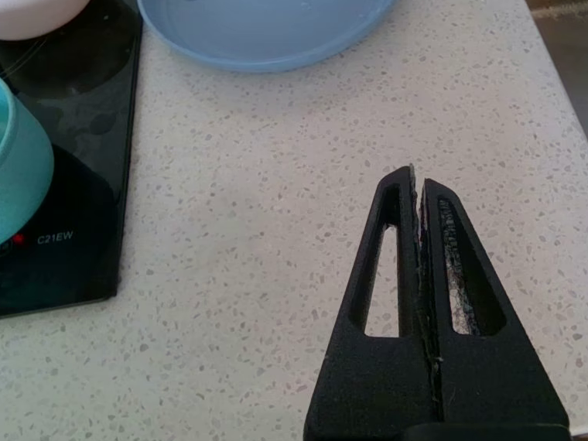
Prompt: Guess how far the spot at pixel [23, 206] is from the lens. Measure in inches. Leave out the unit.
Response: 12.6

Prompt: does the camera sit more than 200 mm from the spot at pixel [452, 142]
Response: yep

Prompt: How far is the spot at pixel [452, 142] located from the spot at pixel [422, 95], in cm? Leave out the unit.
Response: 4.3

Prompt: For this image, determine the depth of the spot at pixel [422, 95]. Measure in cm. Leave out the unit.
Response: 33.0

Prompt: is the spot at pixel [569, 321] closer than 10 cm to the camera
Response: nope

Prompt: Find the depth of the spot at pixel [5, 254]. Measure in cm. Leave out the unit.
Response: 33.6

